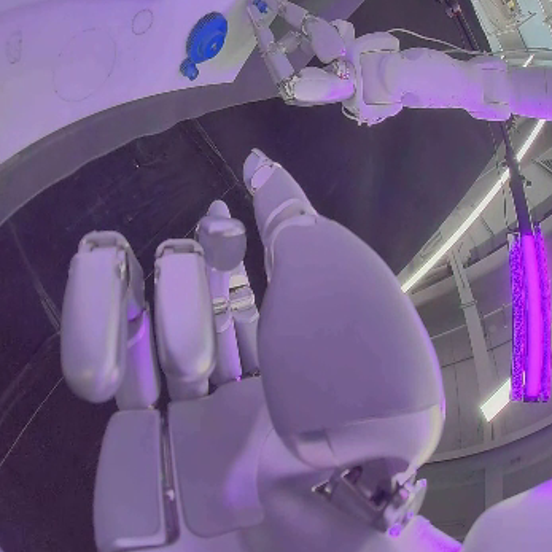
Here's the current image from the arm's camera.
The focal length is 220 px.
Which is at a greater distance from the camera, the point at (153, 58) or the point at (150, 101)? The point at (150, 101)
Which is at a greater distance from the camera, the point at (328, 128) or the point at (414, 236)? The point at (414, 236)
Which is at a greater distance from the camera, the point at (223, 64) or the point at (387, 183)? The point at (387, 183)
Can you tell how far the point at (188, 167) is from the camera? ~77.7 cm
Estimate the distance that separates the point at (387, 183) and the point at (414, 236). ~32.9 cm
